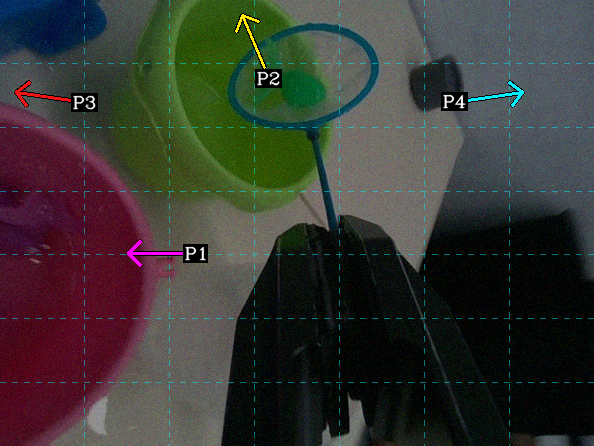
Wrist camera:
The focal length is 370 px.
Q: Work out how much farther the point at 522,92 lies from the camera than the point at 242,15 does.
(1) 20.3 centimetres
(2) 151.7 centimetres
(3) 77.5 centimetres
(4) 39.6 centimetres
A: (4) 39.6 centimetres
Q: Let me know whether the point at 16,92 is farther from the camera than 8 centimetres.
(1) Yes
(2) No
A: (1) Yes
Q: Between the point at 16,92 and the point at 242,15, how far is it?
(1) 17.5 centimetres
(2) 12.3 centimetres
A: (2) 12.3 centimetres
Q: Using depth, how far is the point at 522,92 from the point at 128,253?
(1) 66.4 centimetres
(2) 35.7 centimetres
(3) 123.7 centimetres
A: (1) 66.4 centimetres
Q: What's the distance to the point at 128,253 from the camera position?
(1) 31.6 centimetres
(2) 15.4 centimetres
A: (2) 15.4 centimetres
